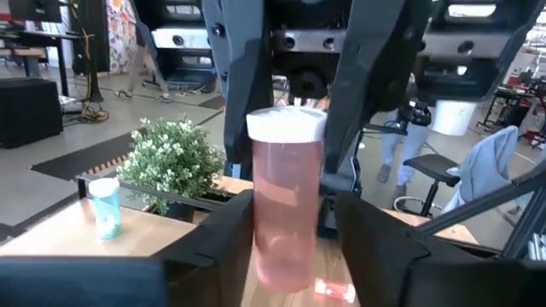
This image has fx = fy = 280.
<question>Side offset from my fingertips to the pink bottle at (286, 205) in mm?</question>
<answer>Left 6 millimeters</answer>
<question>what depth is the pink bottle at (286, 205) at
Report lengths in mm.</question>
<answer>95 millimeters</answer>
